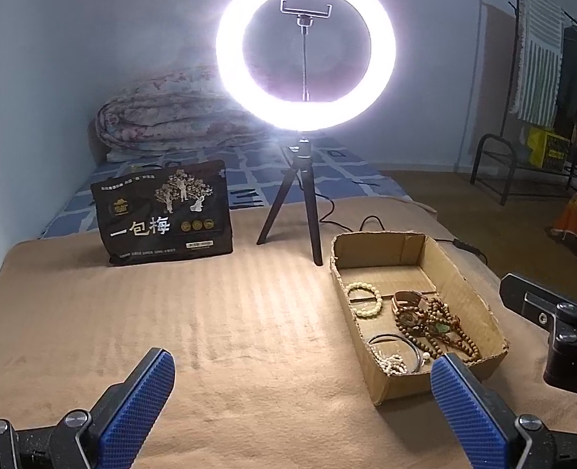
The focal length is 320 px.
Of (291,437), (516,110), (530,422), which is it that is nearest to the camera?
(530,422)

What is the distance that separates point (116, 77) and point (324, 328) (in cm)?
147.1

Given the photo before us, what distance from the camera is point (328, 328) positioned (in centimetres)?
39.9

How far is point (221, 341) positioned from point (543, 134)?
2330 mm

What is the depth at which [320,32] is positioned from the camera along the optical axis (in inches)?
15.61

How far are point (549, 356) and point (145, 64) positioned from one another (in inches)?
63.53

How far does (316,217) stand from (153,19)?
4.344 ft

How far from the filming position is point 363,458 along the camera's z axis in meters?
0.245

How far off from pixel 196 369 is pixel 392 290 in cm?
30.0

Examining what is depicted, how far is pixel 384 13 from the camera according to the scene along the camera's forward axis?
0.371 m

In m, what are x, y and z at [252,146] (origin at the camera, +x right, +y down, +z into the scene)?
(-0.140, -0.342, 1.200)

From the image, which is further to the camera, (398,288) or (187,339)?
(398,288)

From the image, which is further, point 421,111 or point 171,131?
point 421,111

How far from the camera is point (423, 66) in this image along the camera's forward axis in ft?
5.518

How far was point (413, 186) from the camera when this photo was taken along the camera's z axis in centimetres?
181.5

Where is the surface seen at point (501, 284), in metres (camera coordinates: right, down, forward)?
(0.110, 0.024, 0.137)

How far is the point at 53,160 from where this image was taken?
741 mm

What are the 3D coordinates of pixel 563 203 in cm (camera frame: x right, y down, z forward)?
(216.2, -31.0, 180.6)

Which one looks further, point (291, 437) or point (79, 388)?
point (79, 388)

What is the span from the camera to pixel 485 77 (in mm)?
1752

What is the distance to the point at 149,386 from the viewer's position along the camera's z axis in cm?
8.9

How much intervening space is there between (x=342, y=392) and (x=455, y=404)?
261 mm

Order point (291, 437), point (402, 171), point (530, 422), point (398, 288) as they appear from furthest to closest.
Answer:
point (402, 171), point (398, 288), point (291, 437), point (530, 422)
